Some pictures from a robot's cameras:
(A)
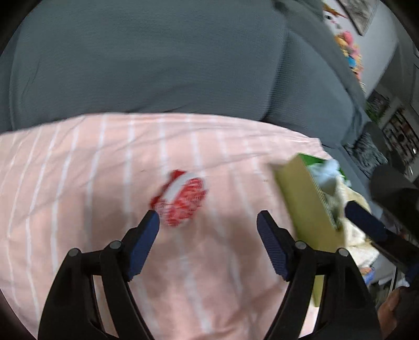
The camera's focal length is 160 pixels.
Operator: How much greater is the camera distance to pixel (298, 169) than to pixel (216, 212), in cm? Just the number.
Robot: 3.3
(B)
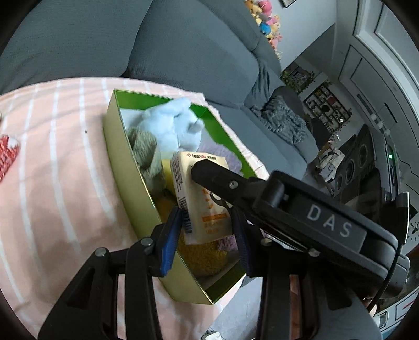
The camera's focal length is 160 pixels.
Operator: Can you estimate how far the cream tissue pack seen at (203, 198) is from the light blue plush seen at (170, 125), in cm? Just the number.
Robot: 13.2
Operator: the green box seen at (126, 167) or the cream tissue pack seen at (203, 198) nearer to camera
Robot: cream tissue pack
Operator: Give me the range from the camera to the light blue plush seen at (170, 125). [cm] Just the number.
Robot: 20.7
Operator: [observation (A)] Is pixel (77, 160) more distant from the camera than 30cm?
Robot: No.
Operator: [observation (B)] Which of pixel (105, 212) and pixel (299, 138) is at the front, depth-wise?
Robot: pixel (105, 212)
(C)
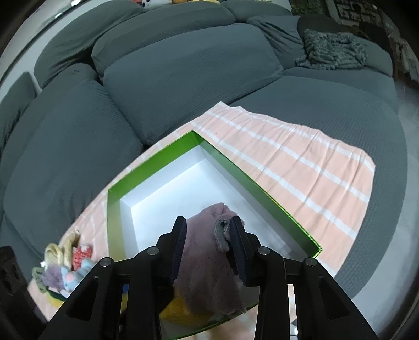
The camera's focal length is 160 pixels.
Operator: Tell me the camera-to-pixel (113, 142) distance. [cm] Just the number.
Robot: 39.7
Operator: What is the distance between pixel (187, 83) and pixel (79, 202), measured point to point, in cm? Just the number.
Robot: 48.9
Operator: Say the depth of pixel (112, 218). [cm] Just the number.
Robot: 22.2
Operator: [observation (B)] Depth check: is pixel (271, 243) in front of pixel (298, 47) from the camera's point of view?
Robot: Yes.
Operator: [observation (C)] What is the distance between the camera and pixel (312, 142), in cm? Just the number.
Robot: 23.0
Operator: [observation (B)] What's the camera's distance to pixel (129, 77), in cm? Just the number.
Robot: 33.8
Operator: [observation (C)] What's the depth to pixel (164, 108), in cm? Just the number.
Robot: 43.0
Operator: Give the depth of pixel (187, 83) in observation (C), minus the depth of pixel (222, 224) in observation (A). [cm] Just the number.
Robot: 22.8
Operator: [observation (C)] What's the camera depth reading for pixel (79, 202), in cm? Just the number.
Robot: 37.4
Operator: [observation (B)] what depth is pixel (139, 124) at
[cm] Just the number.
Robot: 19.9
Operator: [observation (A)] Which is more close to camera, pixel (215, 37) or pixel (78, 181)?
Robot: pixel (78, 181)
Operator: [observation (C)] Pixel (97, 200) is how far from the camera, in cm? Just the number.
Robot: 39.2
